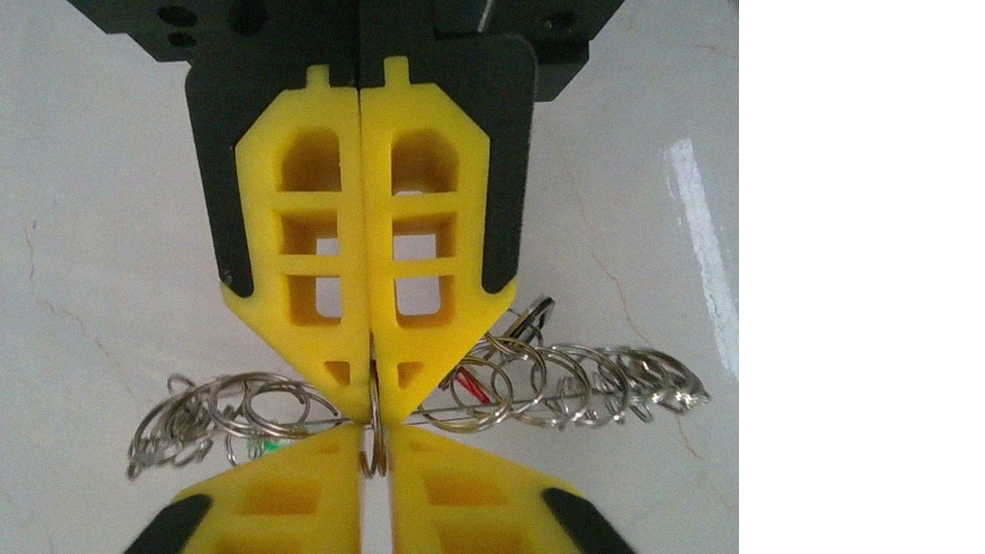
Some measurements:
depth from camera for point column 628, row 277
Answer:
8.3 inches.
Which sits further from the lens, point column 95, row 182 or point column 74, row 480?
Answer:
Point column 95, row 182.
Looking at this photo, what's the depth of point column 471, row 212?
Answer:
2.9 inches.
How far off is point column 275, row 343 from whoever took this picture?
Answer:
3.2 inches.
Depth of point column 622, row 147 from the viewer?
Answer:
8.8 inches.
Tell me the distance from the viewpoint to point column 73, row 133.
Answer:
14.5 inches.
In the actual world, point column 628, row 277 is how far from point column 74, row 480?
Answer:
13.5 inches.
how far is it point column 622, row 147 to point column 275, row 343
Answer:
8.5 inches.
